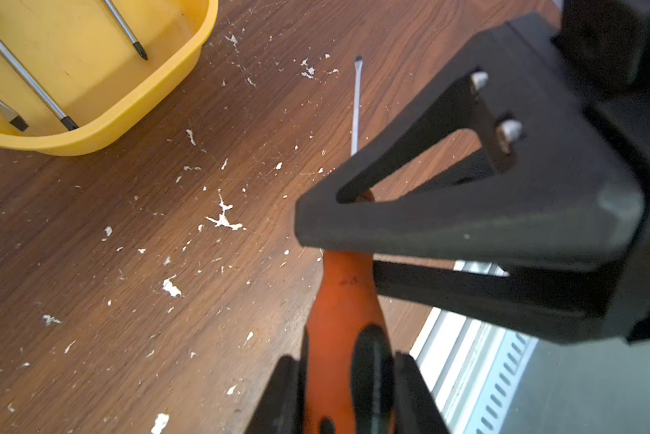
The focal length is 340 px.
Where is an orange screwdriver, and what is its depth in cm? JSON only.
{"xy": [347, 351], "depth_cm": 7.6}
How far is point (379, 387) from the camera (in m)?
0.072
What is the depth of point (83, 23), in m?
0.243
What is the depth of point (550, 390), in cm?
36.8
